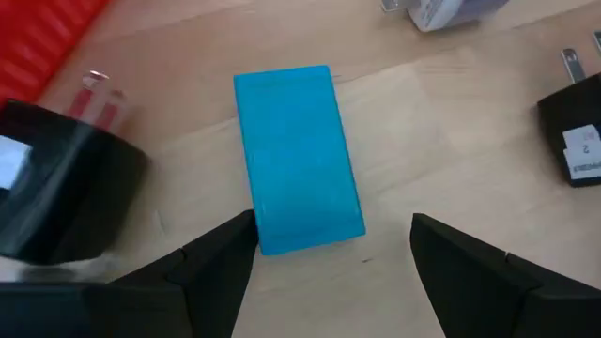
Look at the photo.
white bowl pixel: No white bowl visible
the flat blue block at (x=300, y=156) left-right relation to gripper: left
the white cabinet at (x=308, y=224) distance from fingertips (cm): Not in this picture
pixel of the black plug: (x=575, y=138)
